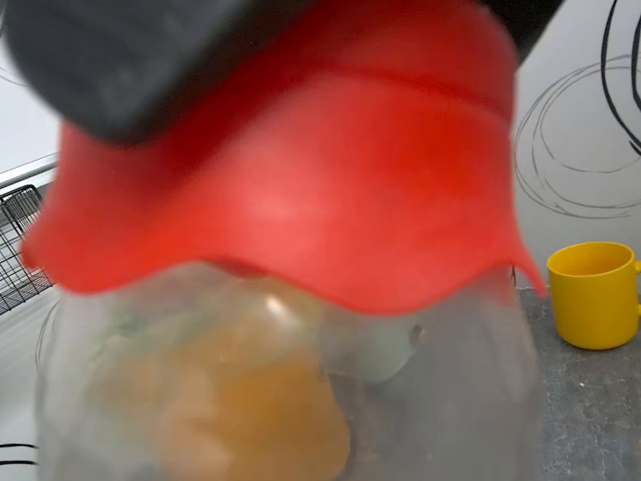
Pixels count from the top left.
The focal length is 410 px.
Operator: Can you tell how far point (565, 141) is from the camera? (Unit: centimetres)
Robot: about 59.4 cm
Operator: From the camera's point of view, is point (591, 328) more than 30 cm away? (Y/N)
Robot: Y
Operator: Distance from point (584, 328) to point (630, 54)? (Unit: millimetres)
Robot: about 304 mm
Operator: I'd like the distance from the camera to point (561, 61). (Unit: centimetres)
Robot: about 56.3 cm
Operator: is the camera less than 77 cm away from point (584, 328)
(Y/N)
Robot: Y
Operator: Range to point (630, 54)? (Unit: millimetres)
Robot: about 523 mm
